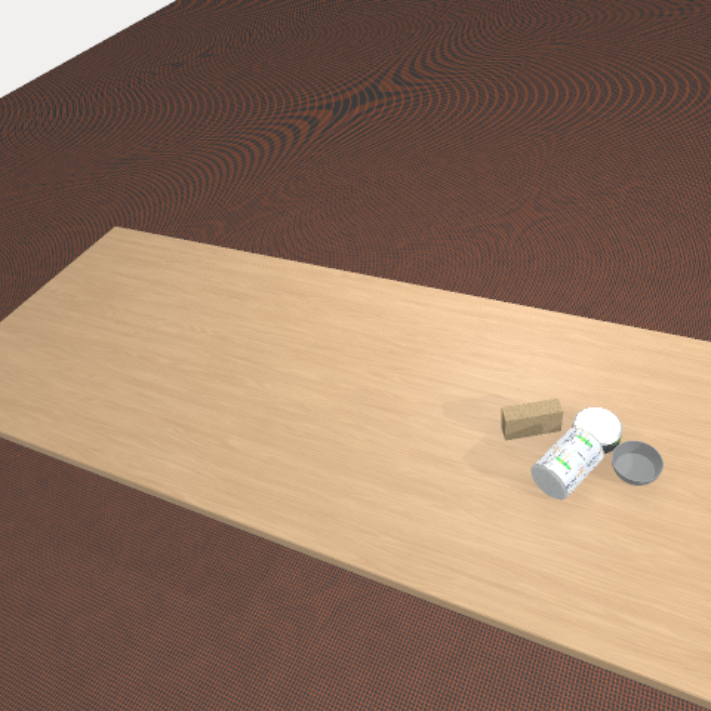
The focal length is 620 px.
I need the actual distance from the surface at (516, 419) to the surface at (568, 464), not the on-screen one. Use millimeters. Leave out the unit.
130
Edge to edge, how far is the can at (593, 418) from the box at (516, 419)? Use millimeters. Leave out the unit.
19
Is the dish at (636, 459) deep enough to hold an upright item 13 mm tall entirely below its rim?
Yep
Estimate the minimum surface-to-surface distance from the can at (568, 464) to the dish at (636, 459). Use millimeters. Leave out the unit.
15
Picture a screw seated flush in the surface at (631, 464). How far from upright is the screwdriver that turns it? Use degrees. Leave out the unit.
0
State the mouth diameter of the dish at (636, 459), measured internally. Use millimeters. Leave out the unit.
81
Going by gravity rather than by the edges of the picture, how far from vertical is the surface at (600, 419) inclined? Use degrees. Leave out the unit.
90
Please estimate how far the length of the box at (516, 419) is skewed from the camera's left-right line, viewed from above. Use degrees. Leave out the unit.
4
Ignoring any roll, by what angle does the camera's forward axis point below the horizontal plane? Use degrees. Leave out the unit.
45
